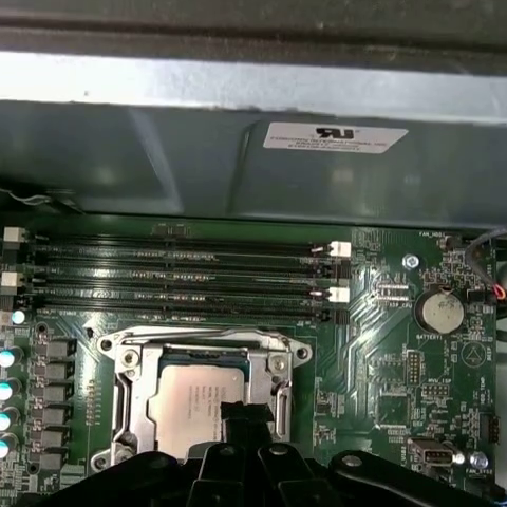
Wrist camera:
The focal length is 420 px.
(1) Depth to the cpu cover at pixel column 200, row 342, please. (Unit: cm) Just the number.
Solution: 19.9
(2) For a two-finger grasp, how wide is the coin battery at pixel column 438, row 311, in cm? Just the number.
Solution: 2.2
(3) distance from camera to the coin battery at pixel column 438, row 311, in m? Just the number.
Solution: 0.198
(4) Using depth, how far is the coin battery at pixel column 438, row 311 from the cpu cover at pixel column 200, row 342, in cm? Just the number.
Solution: 11.5
